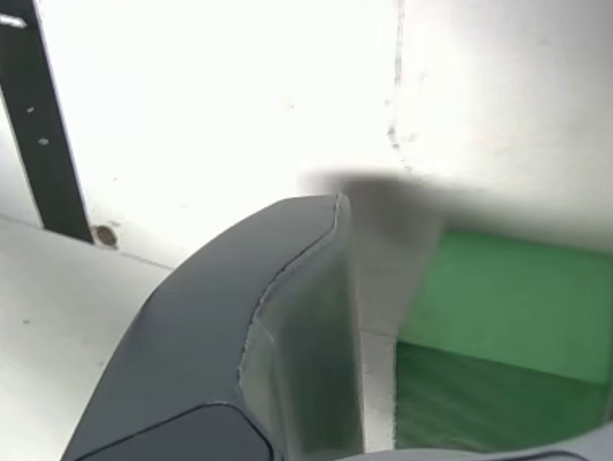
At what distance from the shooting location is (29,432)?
0.304 meters

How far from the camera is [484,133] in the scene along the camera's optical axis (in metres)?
0.131

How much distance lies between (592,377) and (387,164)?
0.211 feet

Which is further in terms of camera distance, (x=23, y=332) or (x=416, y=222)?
(x=23, y=332)

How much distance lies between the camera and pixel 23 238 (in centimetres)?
21.6

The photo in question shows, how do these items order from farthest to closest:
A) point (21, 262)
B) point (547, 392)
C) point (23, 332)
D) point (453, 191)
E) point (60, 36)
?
1. point (23, 332)
2. point (21, 262)
3. point (60, 36)
4. point (453, 191)
5. point (547, 392)

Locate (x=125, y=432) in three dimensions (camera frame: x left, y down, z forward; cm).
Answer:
(2.1, 2.4, 7.4)

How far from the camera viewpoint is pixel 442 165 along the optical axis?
140mm

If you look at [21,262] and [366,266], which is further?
[21,262]

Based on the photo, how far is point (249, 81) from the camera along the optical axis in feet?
0.484

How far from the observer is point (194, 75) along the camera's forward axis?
0.500ft

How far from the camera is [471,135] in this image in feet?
0.436

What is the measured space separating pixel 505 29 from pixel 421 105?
0.023 meters

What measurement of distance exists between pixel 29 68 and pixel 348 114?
0.089 metres

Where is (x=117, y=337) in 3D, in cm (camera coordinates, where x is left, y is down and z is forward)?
(6.7, 3.8, 22.8)

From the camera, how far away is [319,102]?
0.470 feet

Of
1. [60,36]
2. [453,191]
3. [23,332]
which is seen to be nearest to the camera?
[453,191]

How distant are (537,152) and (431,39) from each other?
0.032 m

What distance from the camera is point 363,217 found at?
156 mm

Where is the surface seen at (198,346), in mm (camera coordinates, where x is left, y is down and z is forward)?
(14, 16, 84)

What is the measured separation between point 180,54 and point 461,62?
66mm

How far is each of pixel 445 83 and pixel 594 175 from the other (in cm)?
3.6

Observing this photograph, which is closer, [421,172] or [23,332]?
[421,172]
